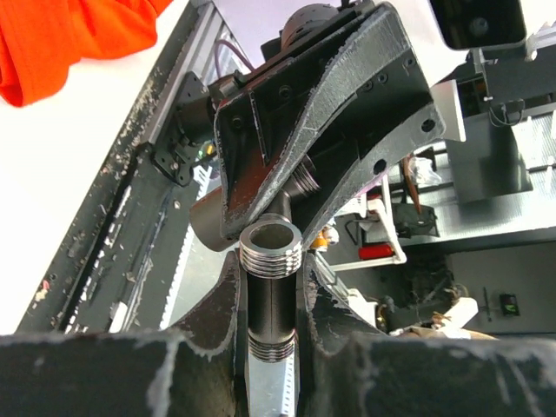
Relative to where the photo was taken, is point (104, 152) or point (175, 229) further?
point (175, 229)

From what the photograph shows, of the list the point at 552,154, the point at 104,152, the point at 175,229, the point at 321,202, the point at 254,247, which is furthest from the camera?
the point at 552,154

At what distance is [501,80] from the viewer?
862mm

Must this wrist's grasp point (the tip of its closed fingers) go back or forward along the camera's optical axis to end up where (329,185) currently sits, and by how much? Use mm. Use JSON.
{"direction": "forward", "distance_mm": 32}

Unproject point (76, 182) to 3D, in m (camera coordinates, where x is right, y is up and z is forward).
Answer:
(-0.216, 0.028, 0.402)

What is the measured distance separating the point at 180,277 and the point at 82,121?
0.23 metres

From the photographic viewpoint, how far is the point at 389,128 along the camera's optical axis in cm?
18.9

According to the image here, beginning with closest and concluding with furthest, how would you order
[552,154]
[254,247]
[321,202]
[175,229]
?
[254,247], [321,202], [175,229], [552,154]

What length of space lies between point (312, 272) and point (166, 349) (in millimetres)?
84

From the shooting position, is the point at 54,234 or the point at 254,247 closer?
the point at 254,247

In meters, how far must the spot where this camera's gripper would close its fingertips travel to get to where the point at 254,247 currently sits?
0.04

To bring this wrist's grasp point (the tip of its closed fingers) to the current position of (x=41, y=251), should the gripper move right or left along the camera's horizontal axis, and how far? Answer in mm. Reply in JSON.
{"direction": "left", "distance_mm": 225}

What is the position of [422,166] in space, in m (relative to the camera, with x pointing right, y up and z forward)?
(1.306, 0.380, 3.367)

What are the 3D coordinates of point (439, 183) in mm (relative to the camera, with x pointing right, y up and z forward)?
(1828, 281, 4227)

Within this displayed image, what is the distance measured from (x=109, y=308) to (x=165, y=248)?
11.1 cm

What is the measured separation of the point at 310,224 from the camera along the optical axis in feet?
0.56

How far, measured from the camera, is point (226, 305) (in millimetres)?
91

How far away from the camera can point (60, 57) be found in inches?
14.59

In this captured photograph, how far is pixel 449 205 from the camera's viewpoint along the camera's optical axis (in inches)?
165.08

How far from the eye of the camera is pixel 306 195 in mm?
180

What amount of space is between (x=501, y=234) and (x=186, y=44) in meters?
4.10

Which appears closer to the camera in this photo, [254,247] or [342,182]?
[254,247]

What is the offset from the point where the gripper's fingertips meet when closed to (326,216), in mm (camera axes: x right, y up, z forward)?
(24, 15, 28)

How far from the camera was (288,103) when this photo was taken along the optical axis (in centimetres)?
18.9

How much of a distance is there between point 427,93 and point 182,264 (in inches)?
16.27

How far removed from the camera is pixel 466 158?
405.2 cm

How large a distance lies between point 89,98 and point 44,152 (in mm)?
95
